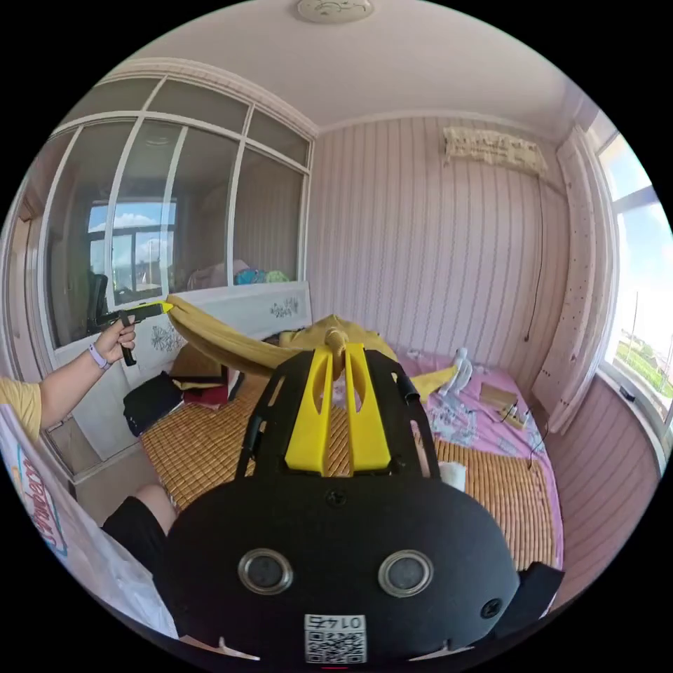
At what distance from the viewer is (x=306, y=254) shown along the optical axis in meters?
2.189

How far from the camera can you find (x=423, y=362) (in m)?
1.643

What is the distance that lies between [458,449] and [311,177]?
2.814 metres

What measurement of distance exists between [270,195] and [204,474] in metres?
2.254

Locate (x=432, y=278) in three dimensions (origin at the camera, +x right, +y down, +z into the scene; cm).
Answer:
(93.4, -60.4, 169.3)

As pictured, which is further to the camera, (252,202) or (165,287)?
(252,202)

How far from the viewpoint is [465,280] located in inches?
60.82

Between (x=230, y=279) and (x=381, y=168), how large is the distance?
1832 millimetres

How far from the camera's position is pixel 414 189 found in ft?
4.782

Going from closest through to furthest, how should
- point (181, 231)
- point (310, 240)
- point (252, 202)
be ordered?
point (181, 231) < point (252, 202) < point (310, 240)

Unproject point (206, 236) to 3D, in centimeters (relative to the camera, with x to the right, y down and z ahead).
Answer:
(-104.1, -84.6, 124.5)

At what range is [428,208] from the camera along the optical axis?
1.475m

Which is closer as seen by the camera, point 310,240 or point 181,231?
point 181,231

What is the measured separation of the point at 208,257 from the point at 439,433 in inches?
79.80

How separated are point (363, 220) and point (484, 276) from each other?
4.333 feet

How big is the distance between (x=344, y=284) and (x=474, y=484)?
6.696ft

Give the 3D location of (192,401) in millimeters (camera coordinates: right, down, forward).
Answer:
(-813, 340, 908)

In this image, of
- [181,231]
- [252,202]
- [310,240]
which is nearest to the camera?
[181,231]

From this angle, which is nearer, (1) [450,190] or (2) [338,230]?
(1) [450,190]

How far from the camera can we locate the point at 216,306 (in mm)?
1338

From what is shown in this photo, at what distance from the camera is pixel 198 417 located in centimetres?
85.3

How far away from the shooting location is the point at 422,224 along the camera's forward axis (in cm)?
156.1

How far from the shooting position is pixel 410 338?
1.962 meters
